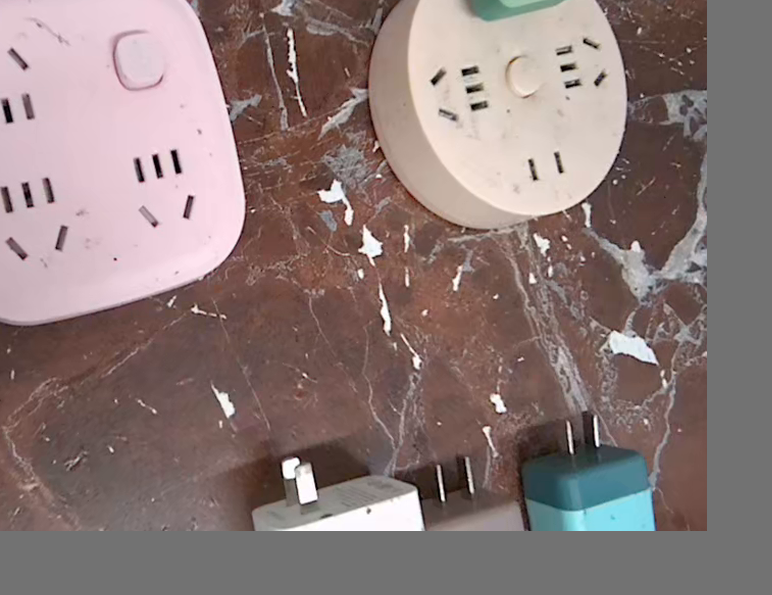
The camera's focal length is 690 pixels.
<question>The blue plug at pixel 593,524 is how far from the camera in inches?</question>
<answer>The photo places the blue plug at pixel 593,524 at a depth of 11 in.</answer>
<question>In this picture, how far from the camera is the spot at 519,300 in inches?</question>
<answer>The estimated depth of the spot at 519,300 from the camera is 12 in.</answer>
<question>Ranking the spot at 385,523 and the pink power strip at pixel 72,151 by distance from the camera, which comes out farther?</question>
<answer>As for the spot at 385,523 and the pink power strip at pixel 72,151, the farther away is the spot at 385,523.</answer>
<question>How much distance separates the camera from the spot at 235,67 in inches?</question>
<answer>The spot at 235,67 appears at a camera distance of 10 in.</answer>
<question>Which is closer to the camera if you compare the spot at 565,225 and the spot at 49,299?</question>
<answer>In the depth comparison of the spot at 565,225 and the spot at 49,299, the closer one is the spot at 49,299.</answer>
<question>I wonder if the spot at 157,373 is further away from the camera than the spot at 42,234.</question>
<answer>Yes</answer>
